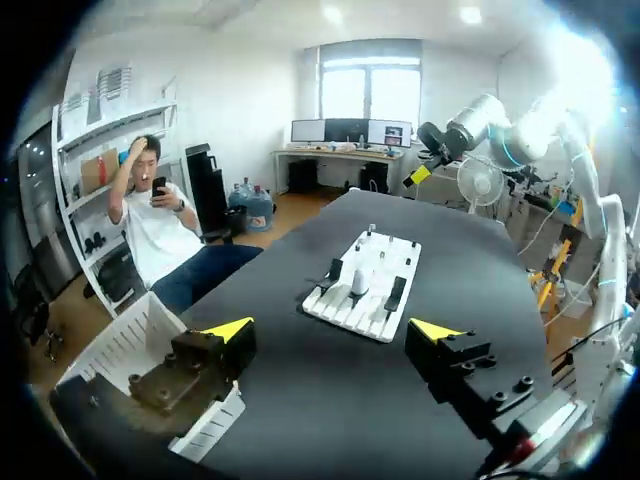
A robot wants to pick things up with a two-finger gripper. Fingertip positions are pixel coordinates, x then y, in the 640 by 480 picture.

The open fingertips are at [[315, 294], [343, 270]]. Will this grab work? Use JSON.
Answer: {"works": true}

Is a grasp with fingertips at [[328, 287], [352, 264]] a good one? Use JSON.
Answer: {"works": false, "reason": "slips"}

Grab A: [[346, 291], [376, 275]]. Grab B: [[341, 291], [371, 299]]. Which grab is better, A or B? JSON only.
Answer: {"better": "A", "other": "misses"}

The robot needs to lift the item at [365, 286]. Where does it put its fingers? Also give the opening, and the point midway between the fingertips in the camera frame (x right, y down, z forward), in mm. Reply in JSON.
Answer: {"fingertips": [[349, 275], [373, 296]], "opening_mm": 63, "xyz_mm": [51, 67, 337]}

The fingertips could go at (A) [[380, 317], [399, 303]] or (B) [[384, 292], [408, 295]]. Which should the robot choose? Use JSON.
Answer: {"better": "B", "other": "finger_hits_object"}

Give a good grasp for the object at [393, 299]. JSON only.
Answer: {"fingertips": [[381, 299], [405, 306]]}

